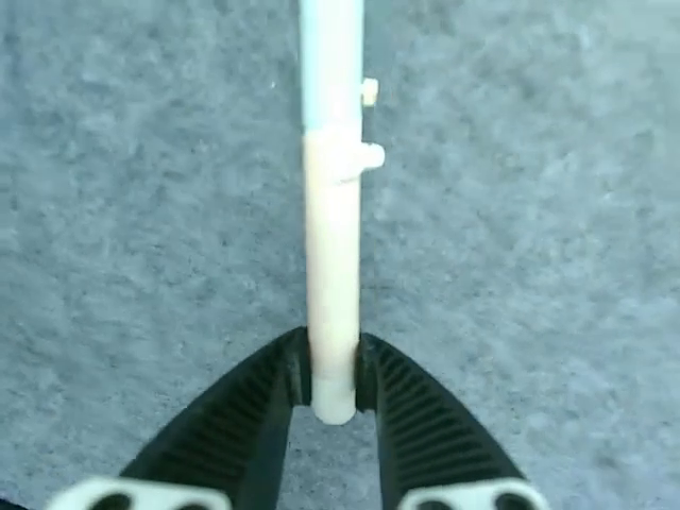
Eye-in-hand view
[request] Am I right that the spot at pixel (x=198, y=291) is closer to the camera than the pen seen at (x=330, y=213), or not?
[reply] Nope
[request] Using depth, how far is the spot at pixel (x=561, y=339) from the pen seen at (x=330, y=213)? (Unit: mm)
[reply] Roughly 89 mm
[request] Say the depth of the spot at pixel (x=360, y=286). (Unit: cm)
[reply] Roughly 14.5 cm
